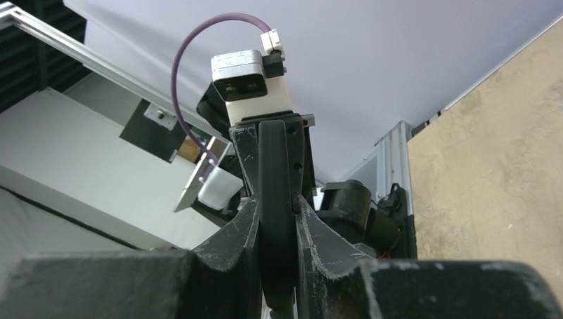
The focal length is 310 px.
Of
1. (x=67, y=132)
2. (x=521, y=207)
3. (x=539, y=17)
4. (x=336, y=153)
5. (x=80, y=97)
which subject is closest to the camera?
(x=521, y=207)

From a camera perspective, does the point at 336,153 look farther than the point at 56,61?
No

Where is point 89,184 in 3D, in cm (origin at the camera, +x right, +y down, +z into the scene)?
(-161.8, 20.7, 254.5)

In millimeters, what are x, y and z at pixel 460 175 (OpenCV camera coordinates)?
(280, 25, 472)

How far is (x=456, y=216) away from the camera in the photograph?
0.442m

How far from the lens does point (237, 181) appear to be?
1.581 ft

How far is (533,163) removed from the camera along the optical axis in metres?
0.374

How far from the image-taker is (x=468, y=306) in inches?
1.21

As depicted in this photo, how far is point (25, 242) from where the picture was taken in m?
2.404

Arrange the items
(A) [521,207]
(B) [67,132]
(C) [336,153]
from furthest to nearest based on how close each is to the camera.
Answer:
(B) [67,132], (C) [336,153], (A) [521,207]

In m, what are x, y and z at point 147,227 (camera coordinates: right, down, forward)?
(-1.129, 0.572, 2.544)

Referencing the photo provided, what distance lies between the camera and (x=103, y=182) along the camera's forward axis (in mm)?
2606

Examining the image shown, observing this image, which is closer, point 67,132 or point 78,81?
point 67,132

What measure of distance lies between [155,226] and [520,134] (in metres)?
2.647

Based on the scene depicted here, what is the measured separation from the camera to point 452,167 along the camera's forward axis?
1.632 ft

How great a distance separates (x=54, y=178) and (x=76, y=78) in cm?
133.5

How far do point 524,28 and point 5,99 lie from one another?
11.235 ft

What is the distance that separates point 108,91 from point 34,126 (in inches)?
33.22

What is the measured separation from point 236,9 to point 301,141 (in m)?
0.519

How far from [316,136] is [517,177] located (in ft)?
1.653

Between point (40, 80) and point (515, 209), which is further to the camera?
point (40, 80)

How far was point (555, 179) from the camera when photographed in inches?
13.41

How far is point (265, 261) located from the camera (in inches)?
4.21
